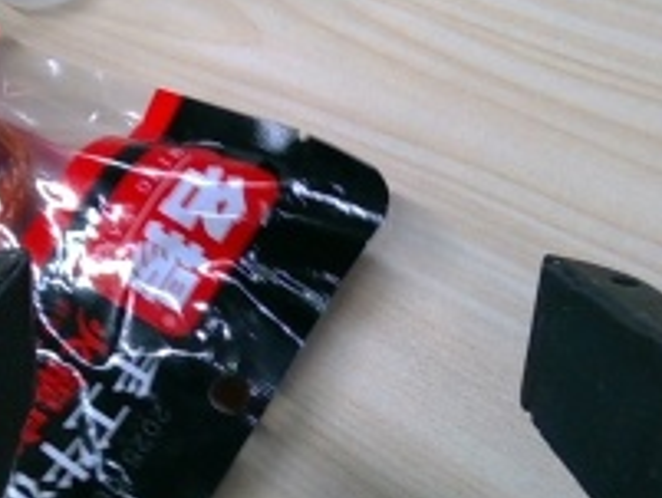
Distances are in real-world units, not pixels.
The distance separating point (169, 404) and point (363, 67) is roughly 11.0 cm.
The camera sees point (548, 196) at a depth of 18.0 cm.
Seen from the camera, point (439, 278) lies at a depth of 17.1 cm.
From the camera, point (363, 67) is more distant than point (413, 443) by 5.0 cm.
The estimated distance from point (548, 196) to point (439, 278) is 3.4 cm.
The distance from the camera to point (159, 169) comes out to 15.7 cm.
